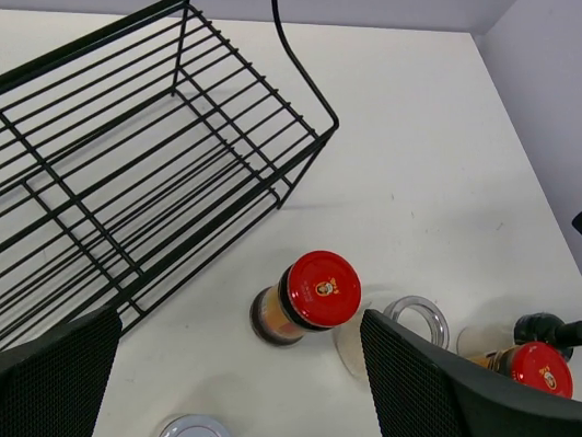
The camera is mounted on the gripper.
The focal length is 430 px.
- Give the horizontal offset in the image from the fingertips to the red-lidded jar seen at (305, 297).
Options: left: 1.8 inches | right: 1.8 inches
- right: 1.8 inches
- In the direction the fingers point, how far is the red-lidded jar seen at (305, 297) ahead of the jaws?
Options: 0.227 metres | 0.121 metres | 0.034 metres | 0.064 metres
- 0.121 metres
